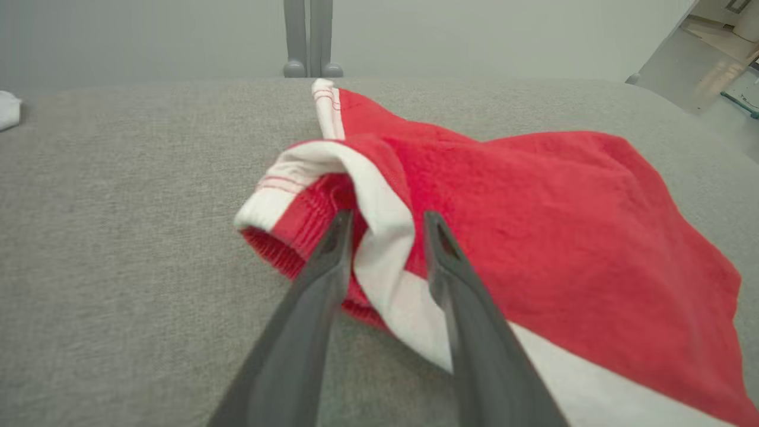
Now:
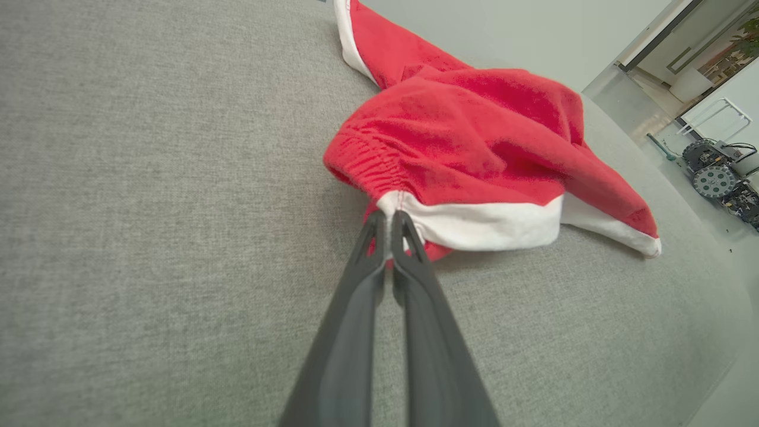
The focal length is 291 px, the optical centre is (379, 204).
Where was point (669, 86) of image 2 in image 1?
[732, 27]
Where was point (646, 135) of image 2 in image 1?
[719, 93]
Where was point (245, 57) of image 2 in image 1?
[202, 248]
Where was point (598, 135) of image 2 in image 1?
[698, 165]
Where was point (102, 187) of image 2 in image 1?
out of view
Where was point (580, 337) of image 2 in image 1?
out of view
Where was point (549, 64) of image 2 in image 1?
[596, 51]
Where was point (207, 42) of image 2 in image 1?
[152, 239]
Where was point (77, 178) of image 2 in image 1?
out of view
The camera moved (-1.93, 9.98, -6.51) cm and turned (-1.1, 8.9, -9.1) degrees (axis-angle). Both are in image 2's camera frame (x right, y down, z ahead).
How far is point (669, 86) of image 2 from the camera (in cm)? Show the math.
In image 1: (732, 27)
Lens distortion: too large to triangulate
Depth ≈ 356.0 cm
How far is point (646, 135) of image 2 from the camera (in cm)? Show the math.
In image 1: (719, 93)
Lens distortion: too large to triangulate
Depth ≈ 221.3 cm
